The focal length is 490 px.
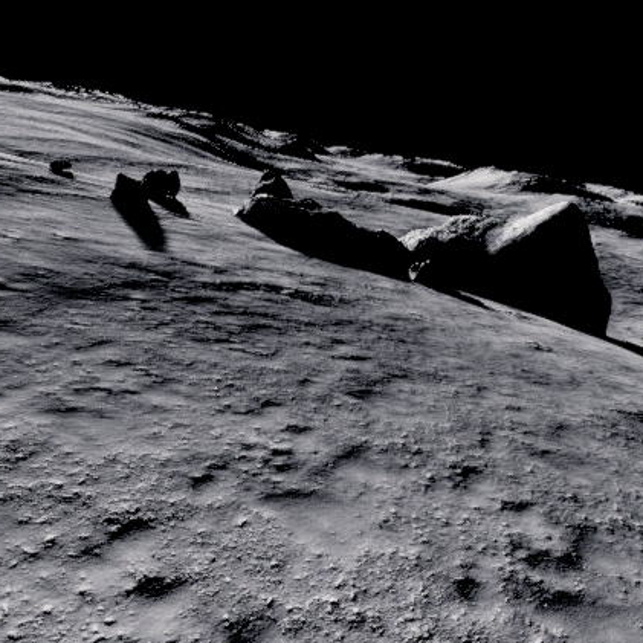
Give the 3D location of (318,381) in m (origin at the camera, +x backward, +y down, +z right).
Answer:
(-11.22, 1.44, -0.05)

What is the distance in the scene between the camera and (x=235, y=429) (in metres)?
8.81

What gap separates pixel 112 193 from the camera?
78.2 ft

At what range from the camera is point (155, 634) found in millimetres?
4889

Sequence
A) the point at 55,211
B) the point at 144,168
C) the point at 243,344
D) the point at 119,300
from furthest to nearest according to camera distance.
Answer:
the point at 144,168 > the point at 55,211 > the point at 119,300 > the point at 243,344

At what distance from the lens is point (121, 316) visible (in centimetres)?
1256

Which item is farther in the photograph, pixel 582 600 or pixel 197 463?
pixel 197 463

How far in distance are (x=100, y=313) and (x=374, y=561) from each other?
9368mm

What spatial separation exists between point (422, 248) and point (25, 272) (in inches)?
882

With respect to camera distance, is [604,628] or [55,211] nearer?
[604,628]

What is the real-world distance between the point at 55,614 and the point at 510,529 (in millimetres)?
6355

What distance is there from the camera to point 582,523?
7.88m

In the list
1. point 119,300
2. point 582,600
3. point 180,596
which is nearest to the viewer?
point 180,596

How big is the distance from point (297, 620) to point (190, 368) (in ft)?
21.0

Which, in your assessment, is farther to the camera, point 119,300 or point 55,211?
point 55,211

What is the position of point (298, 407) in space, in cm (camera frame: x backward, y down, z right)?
(-996, 181, -45)

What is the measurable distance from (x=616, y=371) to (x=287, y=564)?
15.1 meters

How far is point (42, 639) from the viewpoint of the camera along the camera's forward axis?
15.4 ft

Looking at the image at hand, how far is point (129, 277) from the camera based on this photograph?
50.3ft

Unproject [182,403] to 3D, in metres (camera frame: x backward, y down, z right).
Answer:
(-9.33, 1.62, -2.62)

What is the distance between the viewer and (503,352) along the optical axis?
612 inches

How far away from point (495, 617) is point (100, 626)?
4.64 m

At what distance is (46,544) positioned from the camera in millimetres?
5782
